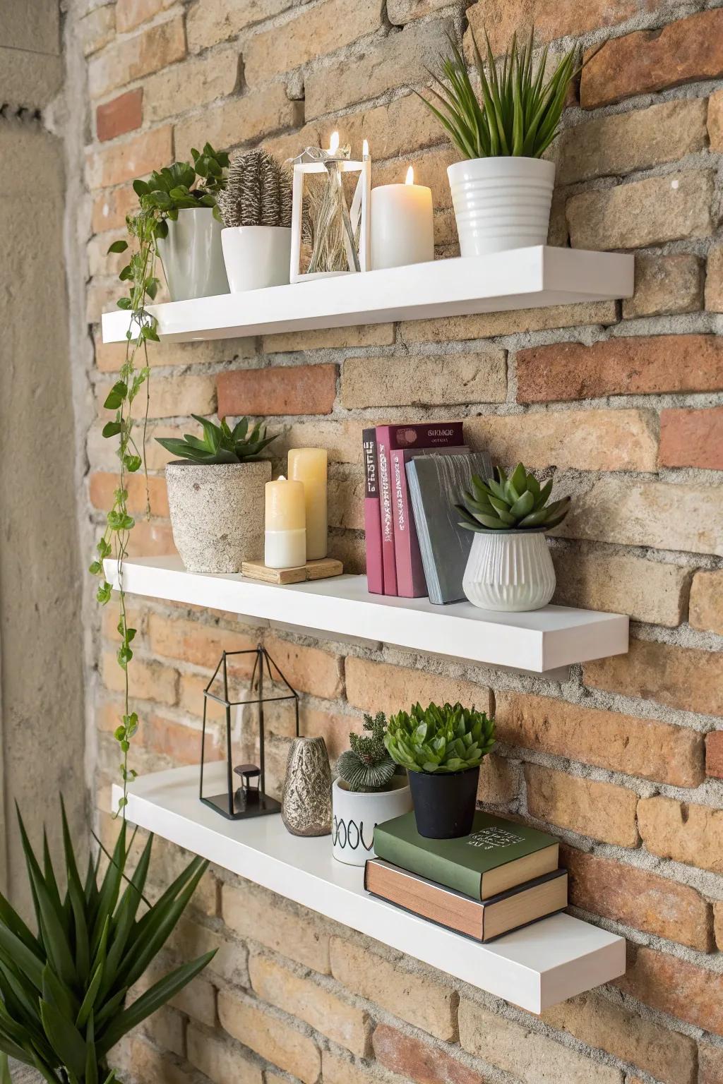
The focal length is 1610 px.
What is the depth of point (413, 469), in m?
1.605
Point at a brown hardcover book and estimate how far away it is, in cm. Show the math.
Pixel: (464, 906)
Opposite edges: (364, 887), (562, 908)
Size in the image = sqrt((562 - 364)**2 + (908 - 887)**2) = 199 px
Real size ~ 19.3 cm
Depth = focal length * real size / size in the image = 1610 * 19.3 / 199 = 156.1 cm
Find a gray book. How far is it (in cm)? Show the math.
Pixel: (443, 518)
Opposite edges: (441, 604), (445, 455)
Size in the image = sqrt((445 - 441)**2 + (604 - 455)**2) = 149 px
Real size ~ 14.9 cm
Depth = focal length * real size / size in the image = 1610 * 14.9 / 149 = 161.0 cm
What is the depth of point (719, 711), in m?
1.491
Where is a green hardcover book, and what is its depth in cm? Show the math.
Pixel: (469, 853)
Opposite edges: (374, 847), (556, 859)
Size in the image = sqrt((556 - 374)**2 + (859 - 847)**2) = 182 px
Real size ~ 17.9 cm
Depth = focal length * real size / size in the image = 1610 * 17.9 / 182 = 158.3 cm
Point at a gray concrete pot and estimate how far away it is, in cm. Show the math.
Pixel: (217, 513)
Opposite edges: (214, 571), (219, 463)
Size in the image = sqrt((219 - 214)**2 + (571 - 463)**2) = 108 px
Real size ~ 12.5 cm
Depth = focal length * real size / size in the image = 1610 * 12.5 / 108 = 186.3 cm
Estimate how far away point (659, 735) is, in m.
1.536
